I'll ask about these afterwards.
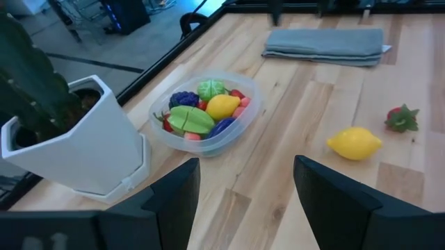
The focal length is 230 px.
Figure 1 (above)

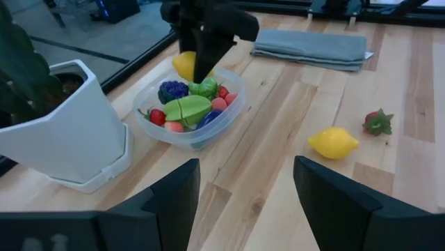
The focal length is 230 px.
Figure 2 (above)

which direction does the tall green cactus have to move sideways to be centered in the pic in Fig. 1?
right

